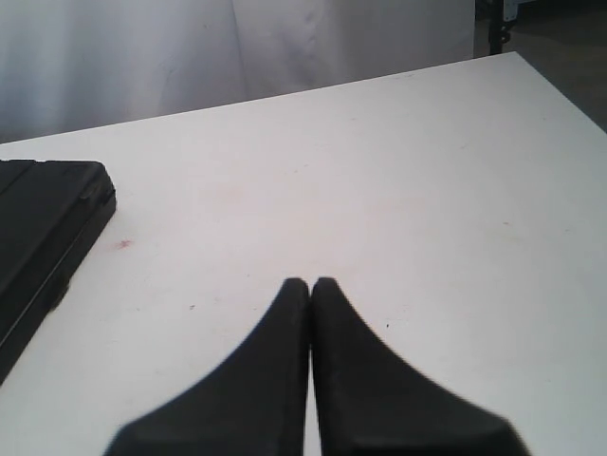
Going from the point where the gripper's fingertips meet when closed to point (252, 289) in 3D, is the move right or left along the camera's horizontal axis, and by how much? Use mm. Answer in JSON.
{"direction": "left", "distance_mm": 41}

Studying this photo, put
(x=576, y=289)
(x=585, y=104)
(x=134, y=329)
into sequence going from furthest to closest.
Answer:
(x=585, y=104)
(x=134, y=329)
(x=576, y=289)

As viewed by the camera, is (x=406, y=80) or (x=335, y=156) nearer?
(x=335, y=156)

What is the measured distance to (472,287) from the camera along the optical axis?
0.339 m

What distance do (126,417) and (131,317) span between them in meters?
0.087

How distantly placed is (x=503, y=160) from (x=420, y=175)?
0.263 feet

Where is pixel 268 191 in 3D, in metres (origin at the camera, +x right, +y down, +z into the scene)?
(-0.034, -0.018, 0.480)

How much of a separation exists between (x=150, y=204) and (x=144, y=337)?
18.2 centimetres

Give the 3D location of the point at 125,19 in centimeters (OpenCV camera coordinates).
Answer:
(-29.0, -31.0, 77.4)

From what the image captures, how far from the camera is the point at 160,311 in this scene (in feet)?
1.222

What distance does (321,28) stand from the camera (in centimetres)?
79.0

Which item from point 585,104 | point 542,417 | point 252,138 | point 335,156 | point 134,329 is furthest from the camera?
point 585,104

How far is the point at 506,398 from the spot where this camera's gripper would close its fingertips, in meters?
0.205

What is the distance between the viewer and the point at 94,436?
11.67 inches

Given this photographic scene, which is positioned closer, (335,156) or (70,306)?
(70,306)

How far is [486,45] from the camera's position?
36.81 inches

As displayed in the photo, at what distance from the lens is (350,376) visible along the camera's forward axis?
72 millimetres

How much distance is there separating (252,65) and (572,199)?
579mm

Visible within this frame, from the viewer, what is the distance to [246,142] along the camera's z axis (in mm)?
575

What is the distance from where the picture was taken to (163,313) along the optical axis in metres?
0.370

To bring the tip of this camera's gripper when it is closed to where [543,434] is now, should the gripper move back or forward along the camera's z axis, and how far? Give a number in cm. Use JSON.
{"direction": "forward", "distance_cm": 13.2}

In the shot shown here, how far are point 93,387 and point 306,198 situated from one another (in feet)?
0.790

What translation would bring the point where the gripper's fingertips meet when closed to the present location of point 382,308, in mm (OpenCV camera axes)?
(56, 38, 217)

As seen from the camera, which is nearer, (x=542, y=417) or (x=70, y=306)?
(x=542, y=417)

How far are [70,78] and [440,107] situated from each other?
0.631 meters

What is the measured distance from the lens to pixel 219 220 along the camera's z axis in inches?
17.89

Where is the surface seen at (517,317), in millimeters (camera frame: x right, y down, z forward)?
(143, 72, 313)
